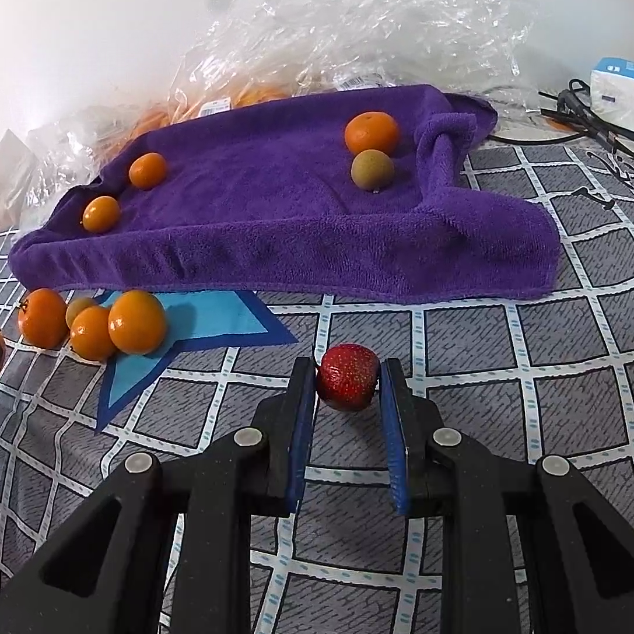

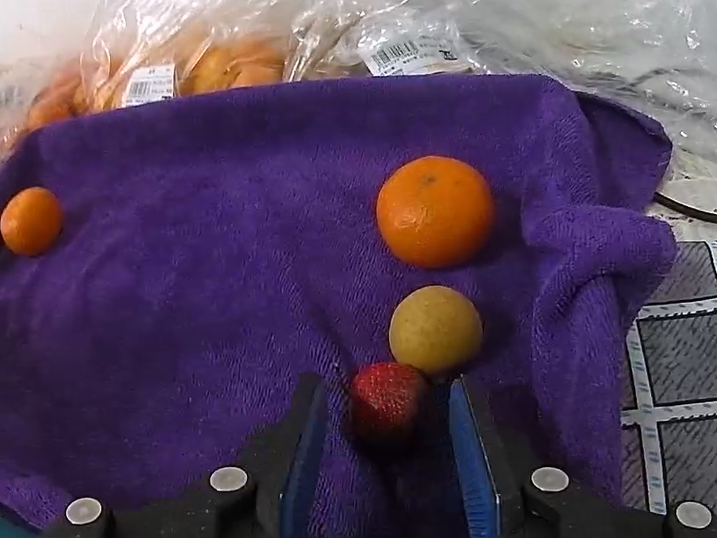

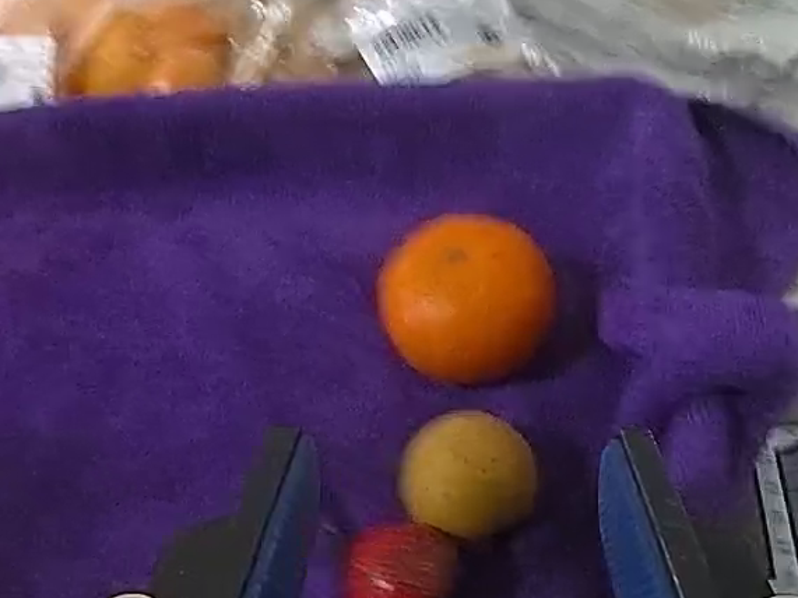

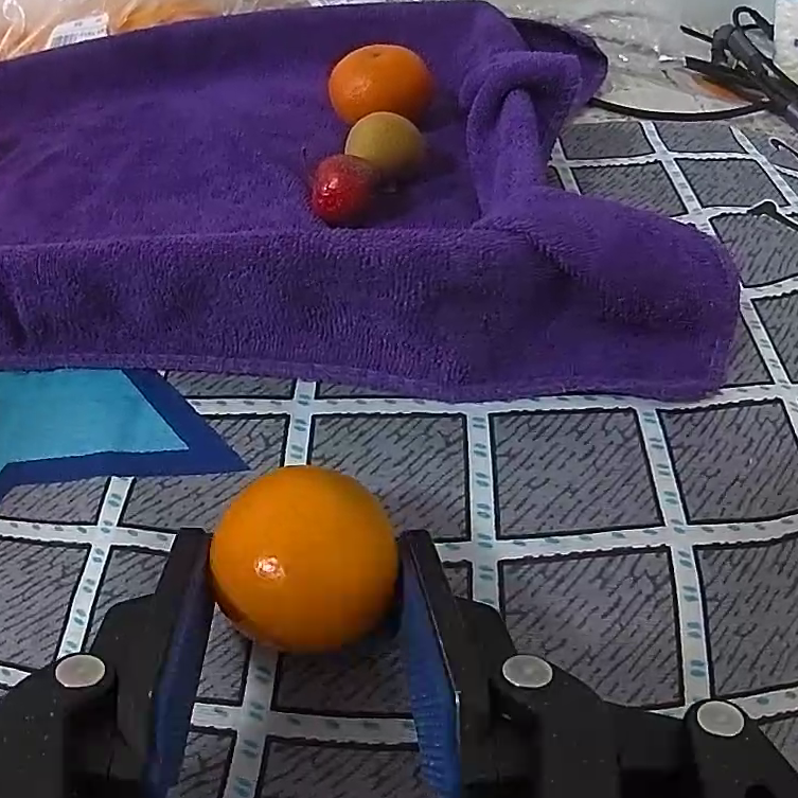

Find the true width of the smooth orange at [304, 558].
0.032 meters or so.
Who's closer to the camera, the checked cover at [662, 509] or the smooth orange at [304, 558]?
The smooth orange, by the look of it.
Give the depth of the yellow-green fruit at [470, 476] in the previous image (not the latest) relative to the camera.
The camera is 0.163 meters from the yellow-green fruit at [470, 476] in the previous image (not the latest).
